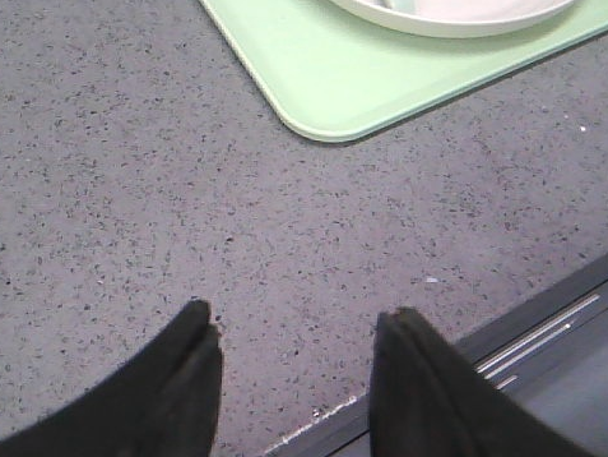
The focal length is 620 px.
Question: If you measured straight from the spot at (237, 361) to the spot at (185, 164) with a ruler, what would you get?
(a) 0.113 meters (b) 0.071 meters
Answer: (a)

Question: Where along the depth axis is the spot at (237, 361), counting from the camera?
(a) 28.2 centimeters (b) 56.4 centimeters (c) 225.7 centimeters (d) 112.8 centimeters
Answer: (a)

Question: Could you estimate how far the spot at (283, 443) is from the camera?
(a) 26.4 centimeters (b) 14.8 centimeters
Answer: (a)

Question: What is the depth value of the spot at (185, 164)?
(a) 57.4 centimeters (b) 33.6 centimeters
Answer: (b)

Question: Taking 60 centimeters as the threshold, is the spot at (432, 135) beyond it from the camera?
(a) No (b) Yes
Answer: (a)

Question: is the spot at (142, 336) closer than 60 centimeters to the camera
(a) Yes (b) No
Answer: (a)

